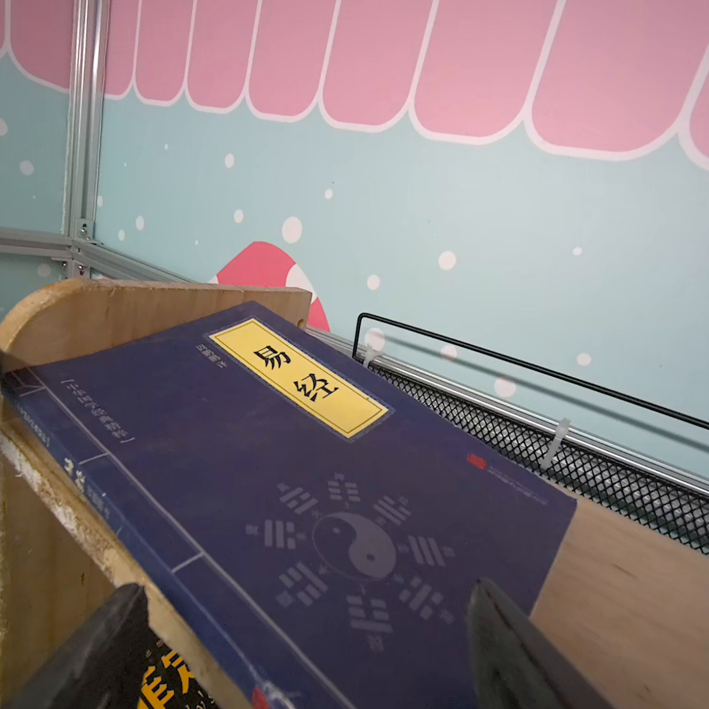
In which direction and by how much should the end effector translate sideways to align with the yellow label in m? The side offset from the fingertips to the yellow label works out to 0.006 meters right.
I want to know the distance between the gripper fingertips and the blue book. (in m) From the end effector fingertips to the blue book it is 0.042 meters.
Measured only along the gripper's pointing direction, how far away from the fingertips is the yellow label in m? To be level with the yellow label, the gripper must still advance 0.116 meters.
